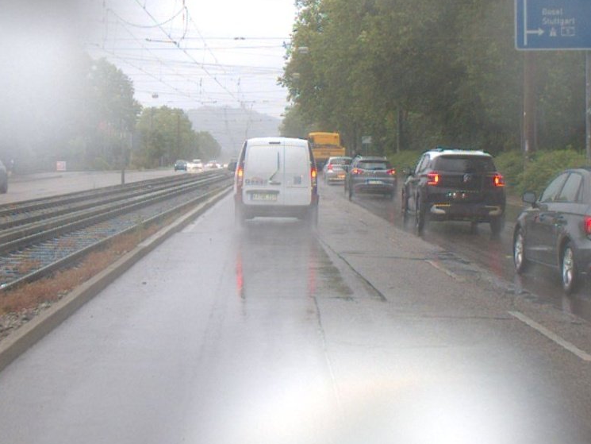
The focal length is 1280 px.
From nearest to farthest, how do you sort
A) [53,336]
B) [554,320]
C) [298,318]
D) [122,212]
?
1. [53,336]
2. [554,320]
3. [298,318]
4. [122,212]

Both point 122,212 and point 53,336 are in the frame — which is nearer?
point 53,336

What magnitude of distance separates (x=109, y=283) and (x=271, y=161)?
11395 millimetres

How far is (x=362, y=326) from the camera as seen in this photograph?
1134cm

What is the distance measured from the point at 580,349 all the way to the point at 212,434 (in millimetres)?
4422

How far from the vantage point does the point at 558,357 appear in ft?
32.4

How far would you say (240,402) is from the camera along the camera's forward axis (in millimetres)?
8011

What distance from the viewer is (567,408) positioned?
7.93m

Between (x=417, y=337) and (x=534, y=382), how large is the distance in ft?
7.25

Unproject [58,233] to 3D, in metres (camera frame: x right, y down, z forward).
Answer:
(-4.82, 0.21, 26.00)

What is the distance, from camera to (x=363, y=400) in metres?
8.12

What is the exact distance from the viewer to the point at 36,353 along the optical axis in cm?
984

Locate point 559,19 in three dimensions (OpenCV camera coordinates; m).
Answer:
(8.08, -5.89, 38.96)

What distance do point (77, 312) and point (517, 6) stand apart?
96.2 ft

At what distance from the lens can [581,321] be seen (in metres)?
12.2

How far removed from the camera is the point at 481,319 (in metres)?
12.3

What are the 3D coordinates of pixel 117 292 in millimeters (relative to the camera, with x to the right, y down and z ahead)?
(-1929, 728, 13945)

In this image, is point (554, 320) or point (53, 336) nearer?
point (53, 336)

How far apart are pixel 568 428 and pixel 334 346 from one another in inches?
122

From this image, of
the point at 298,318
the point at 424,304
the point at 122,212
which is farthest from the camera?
the point at 122,212

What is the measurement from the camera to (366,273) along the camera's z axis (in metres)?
16.6

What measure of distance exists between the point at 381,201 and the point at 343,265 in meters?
26.8

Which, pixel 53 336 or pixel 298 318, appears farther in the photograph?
pixel 298 318
